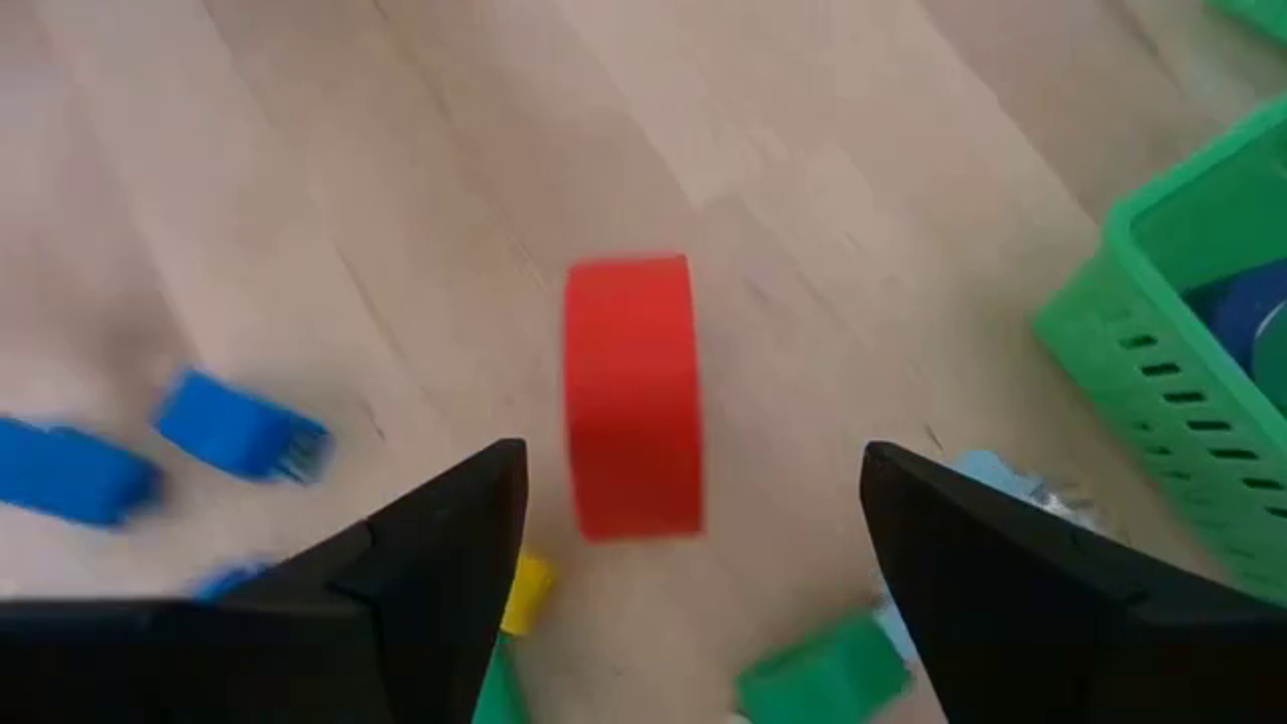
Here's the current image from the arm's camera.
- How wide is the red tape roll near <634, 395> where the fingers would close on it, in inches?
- 1.0 inches
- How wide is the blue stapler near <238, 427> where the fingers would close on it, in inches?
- 0.7 inches
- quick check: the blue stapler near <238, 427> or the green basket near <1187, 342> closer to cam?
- the green basket
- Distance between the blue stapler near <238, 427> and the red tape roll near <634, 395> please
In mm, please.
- 102 millimetres
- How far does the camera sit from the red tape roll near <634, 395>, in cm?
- 11.7 centimetres
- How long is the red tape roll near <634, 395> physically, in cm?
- 5.6 centimetres
